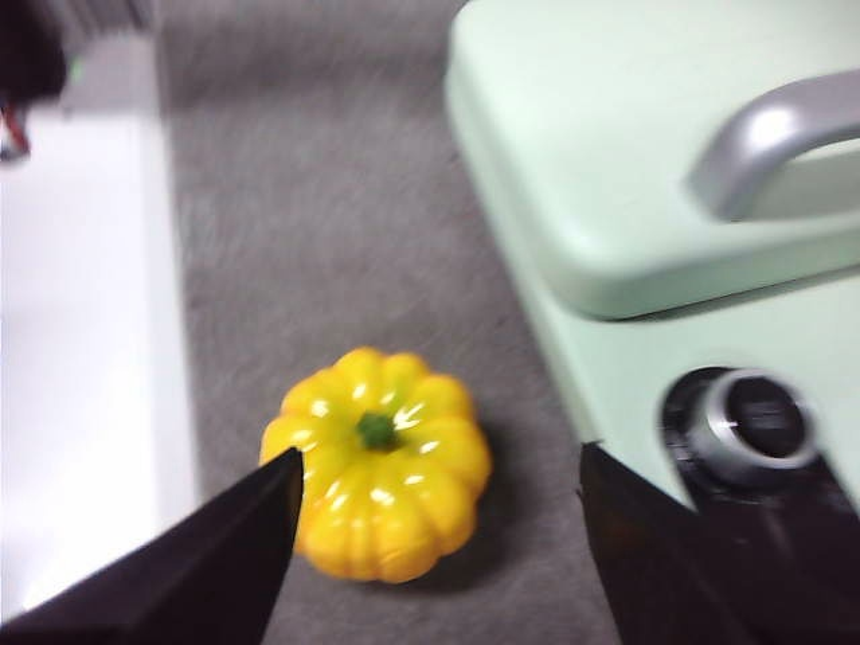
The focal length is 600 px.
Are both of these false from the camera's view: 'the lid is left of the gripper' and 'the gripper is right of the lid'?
Yes.
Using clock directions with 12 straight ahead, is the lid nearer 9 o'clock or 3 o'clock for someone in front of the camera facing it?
9 o'clock.
